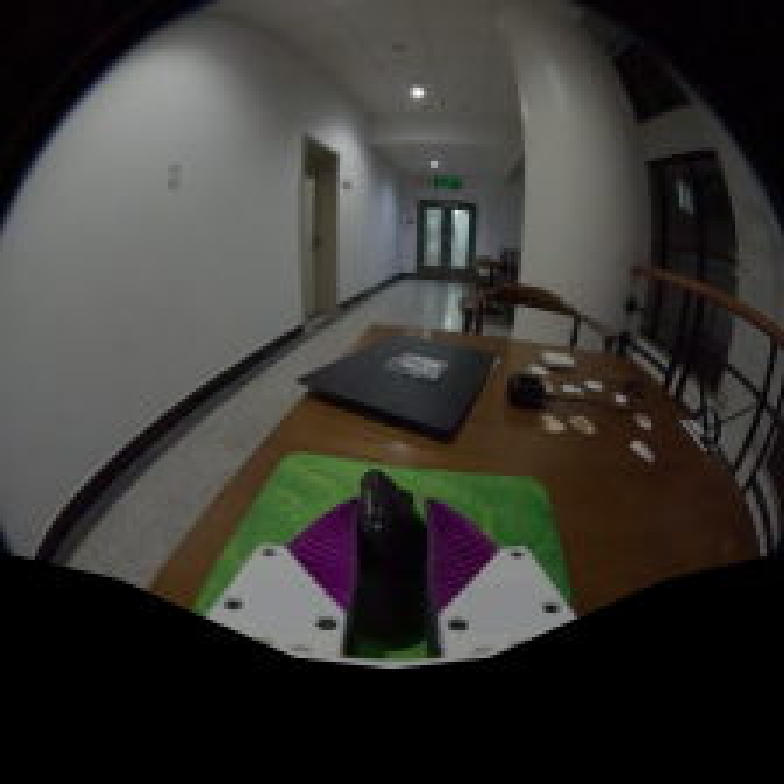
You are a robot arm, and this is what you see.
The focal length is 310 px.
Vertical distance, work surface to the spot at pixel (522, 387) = 3 centimeters
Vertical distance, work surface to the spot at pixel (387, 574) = 8 centimeters
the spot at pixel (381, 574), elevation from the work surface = 8 centimeters
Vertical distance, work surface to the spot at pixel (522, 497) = 0 centimeters
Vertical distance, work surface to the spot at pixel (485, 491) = 0 centimeters
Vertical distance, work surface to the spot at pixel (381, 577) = 8 centimeters
